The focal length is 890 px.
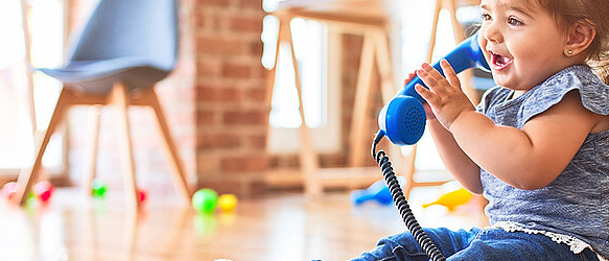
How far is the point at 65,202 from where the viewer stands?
300 centimetres

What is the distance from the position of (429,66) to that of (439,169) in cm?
379

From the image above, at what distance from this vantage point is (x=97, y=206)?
9.31ft

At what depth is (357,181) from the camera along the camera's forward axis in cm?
347

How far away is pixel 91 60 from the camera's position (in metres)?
3.10

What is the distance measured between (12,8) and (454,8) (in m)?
1.93

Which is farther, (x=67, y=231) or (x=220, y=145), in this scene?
(x=220, y=145)

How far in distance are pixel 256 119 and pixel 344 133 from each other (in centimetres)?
84

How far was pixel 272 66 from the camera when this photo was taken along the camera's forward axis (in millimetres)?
3229

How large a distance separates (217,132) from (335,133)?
0.97 meters

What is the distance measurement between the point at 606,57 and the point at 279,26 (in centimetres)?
223

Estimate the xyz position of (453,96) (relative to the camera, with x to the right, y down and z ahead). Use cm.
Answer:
(16, -4, 96)

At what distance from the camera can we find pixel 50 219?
235 centimetres

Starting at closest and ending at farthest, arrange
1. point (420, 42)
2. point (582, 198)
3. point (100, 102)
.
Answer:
point (582, 198)
point (100, 102)
point (420, 42)

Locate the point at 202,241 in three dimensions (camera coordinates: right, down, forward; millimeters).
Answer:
(-212, 231, 1858)

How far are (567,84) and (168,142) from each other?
205 centimetres

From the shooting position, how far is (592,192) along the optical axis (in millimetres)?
981

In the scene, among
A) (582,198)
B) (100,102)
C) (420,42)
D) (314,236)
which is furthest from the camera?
(420,42)

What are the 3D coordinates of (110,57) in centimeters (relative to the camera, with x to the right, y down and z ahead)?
(-67, -25, 310)

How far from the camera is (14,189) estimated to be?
3.04 m

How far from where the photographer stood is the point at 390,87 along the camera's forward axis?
3.44m

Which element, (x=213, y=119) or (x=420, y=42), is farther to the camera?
(x=420, y=42)
